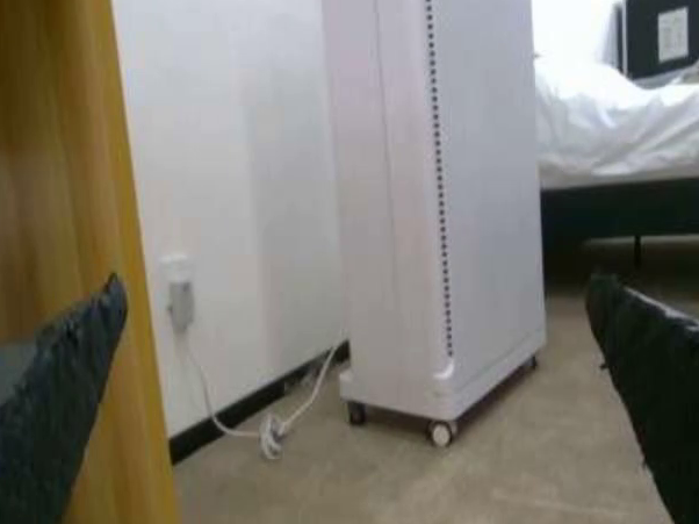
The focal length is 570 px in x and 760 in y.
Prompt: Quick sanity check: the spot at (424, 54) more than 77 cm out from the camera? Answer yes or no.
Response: yes

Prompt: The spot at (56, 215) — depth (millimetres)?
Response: ~593 mm

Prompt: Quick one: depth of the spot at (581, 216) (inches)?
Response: ~84.3 in

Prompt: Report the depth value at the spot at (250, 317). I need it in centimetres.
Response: ~158.9 cm

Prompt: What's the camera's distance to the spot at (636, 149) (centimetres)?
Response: ~198.8 cm

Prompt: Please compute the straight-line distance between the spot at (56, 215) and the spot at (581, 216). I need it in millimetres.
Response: ~1939 mm

